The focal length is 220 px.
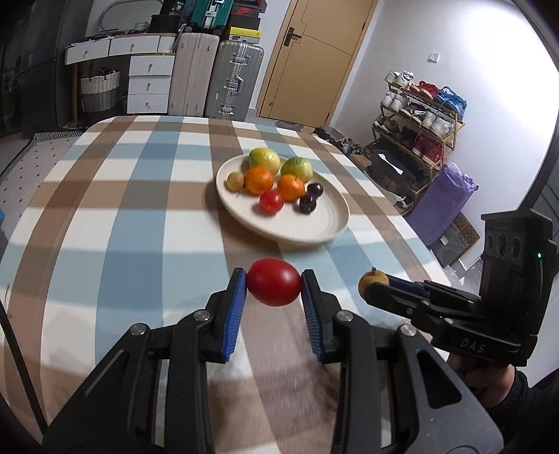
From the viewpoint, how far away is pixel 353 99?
2.141 m

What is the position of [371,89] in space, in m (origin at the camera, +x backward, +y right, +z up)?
(-1.865, 1.073, 1.420)

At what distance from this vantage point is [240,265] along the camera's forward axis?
21.9 cm

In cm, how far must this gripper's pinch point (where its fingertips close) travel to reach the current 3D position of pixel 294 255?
12.4

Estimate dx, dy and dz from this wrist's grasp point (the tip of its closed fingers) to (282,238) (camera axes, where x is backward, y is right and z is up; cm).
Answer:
(-10.1, 1.0, 1.3)

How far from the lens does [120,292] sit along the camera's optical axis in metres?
0.151

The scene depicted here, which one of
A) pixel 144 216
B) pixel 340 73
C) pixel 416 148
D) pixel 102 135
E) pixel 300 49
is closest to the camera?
pixel 144 216

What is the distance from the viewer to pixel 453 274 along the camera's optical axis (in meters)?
1.105

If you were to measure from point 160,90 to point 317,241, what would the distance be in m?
1.713

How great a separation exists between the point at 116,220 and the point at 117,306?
4.34 inches

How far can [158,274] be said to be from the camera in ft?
0.593

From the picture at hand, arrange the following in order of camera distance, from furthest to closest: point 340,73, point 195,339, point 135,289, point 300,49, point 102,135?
1. point 340,73
2. point 300,49
3. point 102,135
4. point 135,289
5. point 195,339

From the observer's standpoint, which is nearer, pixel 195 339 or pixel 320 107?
pixel 195 339

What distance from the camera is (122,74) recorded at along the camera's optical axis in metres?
1.108

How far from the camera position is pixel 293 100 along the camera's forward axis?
2177mm

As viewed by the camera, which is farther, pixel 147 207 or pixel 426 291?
pixel 147 207

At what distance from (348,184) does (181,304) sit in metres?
0.404

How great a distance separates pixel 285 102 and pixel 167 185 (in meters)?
2.293

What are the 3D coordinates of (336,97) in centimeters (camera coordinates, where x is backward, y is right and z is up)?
(-226.0, 77.3, 148.8)

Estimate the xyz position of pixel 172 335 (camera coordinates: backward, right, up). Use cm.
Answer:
(-7.1, -4.1, -4.8)

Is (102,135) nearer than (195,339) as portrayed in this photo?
No

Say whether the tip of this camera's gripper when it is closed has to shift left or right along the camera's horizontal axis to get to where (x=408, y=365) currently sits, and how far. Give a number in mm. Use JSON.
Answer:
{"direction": "right", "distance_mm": 43}

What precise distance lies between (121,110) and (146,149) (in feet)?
5.503

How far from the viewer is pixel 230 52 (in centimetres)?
121.2

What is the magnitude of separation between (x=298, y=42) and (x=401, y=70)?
1080mm

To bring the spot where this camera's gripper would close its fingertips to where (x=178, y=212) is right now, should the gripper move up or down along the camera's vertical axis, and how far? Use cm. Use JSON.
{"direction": "up", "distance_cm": 4.2}

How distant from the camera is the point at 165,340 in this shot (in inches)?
2.68
